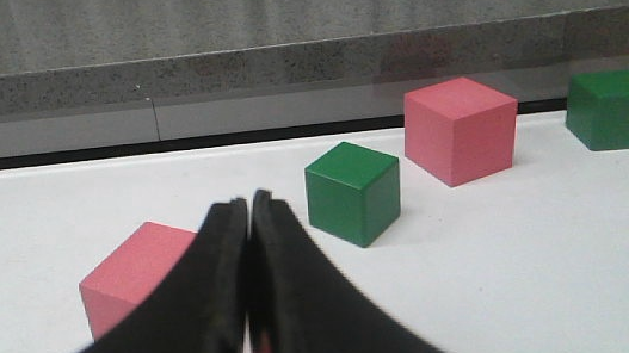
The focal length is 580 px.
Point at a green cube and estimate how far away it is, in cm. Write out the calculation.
Pixel: (602, 110)
Edge pixels: (597, 72), (597, 150)
Size in pixels = 150 − 72 = 78 px
True size ≈ 6.7 cm
Distance from the camera = focal length × true size ÷ size in pixels = 580 × 6.7 ÷ 78 = 49.8 cm
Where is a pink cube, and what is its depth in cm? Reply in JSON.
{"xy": [134, 274], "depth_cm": 31.7}
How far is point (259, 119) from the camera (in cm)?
56.5
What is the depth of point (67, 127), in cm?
56.5
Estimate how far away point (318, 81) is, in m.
0.536
